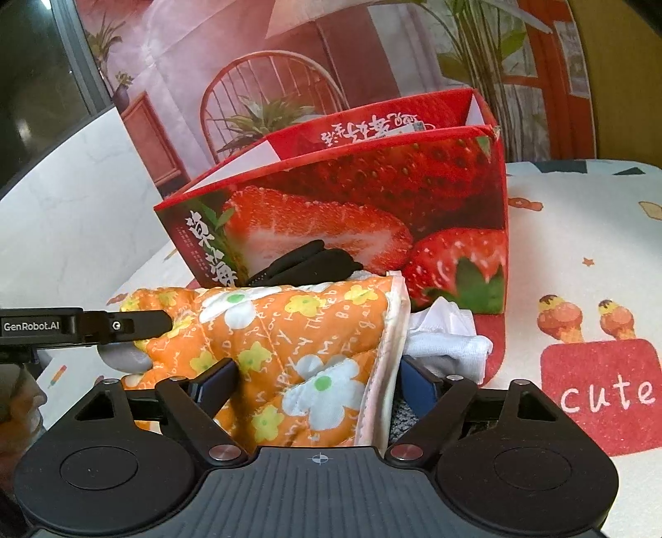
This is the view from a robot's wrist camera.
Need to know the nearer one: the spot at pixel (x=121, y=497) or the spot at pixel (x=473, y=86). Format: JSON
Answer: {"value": "spot at pixel (x=121, y=497)"}
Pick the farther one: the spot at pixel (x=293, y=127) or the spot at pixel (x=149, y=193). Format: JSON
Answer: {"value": "spot at pixel (x=149, y=193)"}
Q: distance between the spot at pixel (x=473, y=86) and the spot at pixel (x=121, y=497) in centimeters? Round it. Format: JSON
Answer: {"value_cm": 64}
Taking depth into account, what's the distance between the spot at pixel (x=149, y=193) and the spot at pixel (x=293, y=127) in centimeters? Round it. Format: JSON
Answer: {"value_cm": 95}
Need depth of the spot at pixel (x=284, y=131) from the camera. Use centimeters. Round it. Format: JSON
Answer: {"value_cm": 40}
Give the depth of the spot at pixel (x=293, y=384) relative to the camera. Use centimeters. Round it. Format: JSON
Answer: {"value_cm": 13}
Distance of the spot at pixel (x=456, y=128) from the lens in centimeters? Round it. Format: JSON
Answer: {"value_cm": 13}
